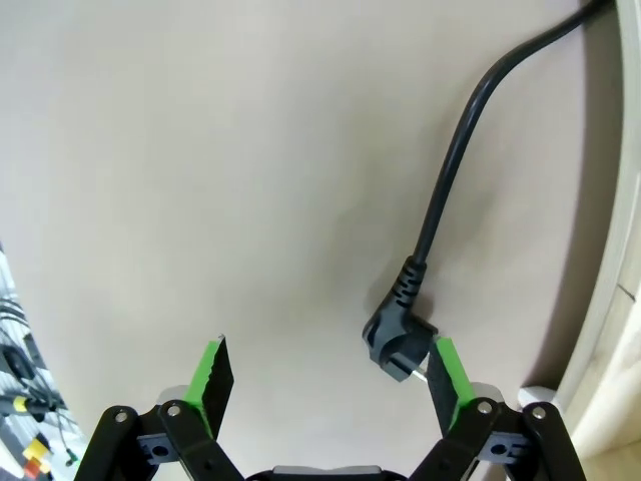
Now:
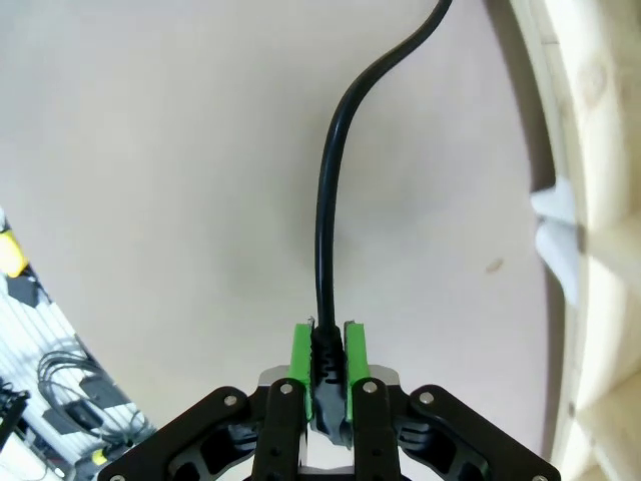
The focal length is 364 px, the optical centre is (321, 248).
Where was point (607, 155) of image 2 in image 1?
[611, 408]
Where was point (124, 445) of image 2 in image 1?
[48, 407]
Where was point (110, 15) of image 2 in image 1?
[151, 19]
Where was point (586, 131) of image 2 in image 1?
[605, 388]
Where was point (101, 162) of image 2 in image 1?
[92, 188]
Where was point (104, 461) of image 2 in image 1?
[24, 410]
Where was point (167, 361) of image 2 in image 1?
[108, 390]
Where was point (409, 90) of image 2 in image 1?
[453, 256]
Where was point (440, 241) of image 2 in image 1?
[414, 399]
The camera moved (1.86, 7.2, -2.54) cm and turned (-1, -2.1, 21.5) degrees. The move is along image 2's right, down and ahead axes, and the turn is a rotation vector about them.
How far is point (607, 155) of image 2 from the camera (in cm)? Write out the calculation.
In image 1: (611, 408)
Lens distortion: too large to triangulate
Depth by eye ~ 15.5 cm
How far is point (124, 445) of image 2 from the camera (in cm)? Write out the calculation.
In image 1: (48, 407)
Lens distortion: too large to triangulate
Depth by eye ~ 51.5 cm
